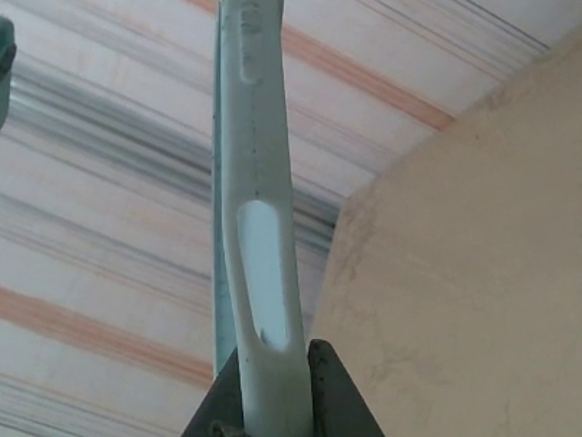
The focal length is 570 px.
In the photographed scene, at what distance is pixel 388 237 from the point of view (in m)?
0.62

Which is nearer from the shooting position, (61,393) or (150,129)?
(61,393)

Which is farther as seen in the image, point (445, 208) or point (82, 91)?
point (82, 91)

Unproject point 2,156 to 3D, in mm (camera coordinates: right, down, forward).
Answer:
(-368, -79, 709)

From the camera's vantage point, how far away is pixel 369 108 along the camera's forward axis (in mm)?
608

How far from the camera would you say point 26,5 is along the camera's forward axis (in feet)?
1.96

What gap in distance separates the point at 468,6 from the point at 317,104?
8.34 inches

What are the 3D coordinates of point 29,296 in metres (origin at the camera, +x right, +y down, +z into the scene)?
(-0.311, 0.092, 0.675)

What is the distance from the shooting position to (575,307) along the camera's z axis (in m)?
0.34

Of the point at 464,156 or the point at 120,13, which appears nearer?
the point at 464,156

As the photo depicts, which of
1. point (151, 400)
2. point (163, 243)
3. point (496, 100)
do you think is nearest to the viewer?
point (496, 100)

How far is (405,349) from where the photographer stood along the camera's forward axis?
505 mm

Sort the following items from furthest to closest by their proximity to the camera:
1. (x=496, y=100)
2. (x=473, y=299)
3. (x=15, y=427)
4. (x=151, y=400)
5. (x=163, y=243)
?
(x=163, y=243) > (x=151, y=400) > (x=15, y=427) > (x=496, y=100) > (x=473, y=299)

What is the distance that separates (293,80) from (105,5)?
0.688 ft

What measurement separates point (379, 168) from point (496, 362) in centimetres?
35.1

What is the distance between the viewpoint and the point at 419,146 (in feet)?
2.09

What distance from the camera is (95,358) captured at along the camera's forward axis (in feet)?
2.23

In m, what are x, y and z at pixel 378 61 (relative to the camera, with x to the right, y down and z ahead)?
(0.084, -0.152, 0.541)

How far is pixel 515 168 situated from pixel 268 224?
0.41m

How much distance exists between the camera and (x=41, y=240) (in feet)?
2.29

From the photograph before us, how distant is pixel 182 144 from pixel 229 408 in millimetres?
719

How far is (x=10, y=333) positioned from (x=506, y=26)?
612mm

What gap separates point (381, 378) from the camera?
0.52 m
